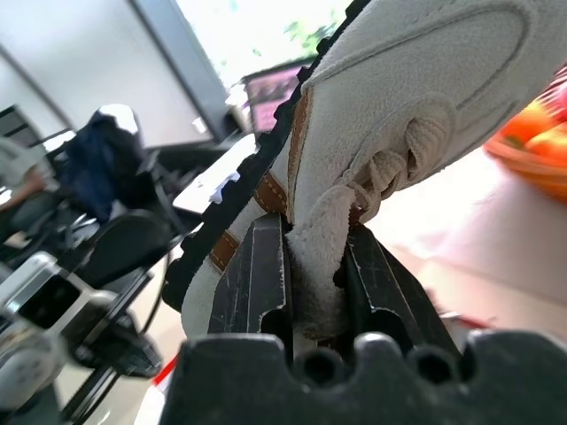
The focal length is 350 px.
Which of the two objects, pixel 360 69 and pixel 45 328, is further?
pixel 45 328

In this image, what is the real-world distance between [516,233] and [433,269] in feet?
0.275

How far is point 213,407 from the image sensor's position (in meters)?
0.049

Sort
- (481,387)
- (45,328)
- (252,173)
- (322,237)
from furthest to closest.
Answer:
(45,328), (252,173), (322,237), (481,387)

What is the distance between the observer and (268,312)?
6.4 cm

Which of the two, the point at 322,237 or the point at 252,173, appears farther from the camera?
the point at 252,173

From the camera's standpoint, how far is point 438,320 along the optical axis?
6.5 cm

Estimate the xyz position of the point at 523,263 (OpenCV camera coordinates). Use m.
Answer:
(0.214, 0.045, 0.302)

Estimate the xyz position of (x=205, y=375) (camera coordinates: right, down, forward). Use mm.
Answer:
(-11, 26, 54)

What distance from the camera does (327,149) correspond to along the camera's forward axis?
3.27 inches

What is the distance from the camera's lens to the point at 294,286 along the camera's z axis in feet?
0.258

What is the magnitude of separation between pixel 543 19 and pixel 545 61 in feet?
0.034

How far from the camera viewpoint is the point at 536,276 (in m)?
0.288

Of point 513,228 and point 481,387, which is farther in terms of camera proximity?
point 513,228

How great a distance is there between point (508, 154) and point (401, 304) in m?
0.318

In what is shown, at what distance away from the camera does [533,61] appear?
8.3 cm

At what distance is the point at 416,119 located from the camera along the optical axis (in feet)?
0.272

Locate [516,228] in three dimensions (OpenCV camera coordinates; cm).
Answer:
(22.8, 1.6, 33.1)

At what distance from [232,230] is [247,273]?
0.051 metres

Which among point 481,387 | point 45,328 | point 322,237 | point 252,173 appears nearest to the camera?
point 481,387

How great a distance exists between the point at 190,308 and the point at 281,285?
0.250ft

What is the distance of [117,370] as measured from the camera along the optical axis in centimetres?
27.3

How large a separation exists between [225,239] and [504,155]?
0.304 meters
